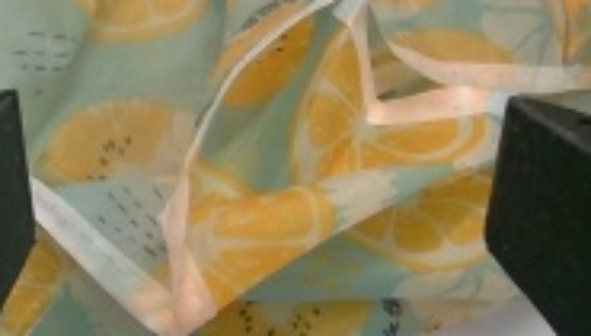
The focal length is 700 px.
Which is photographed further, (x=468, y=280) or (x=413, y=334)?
(x=413, y=334)

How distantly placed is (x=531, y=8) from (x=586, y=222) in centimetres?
11.1

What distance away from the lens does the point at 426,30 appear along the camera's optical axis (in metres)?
0.181

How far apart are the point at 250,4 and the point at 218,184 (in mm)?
87

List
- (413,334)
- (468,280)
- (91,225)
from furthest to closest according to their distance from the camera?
(413,334) → (468,280) → (91,225)

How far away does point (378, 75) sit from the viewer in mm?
166

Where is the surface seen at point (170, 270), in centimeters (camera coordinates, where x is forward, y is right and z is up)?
(11.9, -2.2, -1.8)

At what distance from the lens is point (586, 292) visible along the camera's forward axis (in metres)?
0.093

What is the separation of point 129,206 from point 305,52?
0.157ft

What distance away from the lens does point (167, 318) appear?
0.125 meters

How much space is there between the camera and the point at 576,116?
0.339 feet

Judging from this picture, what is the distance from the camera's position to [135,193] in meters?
0.142

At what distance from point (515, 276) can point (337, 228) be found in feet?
0.106

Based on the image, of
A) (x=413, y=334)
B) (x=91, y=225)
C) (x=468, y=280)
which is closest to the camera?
(x=91, y=225)

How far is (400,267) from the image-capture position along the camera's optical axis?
0.537ft

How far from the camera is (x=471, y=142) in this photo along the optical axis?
143 mm

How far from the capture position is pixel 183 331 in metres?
0.118

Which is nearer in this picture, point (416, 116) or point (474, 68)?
point (416, 116)

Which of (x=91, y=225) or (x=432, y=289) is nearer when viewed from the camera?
(x=91, y=225)

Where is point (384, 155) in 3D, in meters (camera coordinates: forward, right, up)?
(0.141, 0.017, 0.003)

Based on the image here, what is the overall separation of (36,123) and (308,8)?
63 millimetres

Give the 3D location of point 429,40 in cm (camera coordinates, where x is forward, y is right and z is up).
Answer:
(18.0, 3.3, 3.2)

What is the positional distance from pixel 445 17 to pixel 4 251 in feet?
0.422
